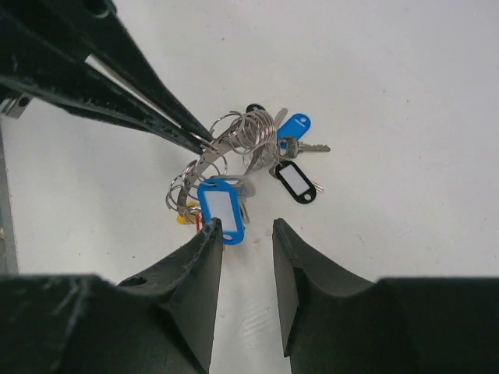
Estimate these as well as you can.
(1) Given the fingertips' 6 centimeters straight-line range, does the keys at (x=295, y=179) lie out of range?
Solution: yes
(2) In the photo, does the big blue tag at (x=221, y=207) sit to the right or to the left of the fingertips?
Solution: left
(3) Along the camera's depth axis, is the keys at (x=295, y=179) closer or farther than the big blue tag at (x=221, y=207)?
Solution: farther
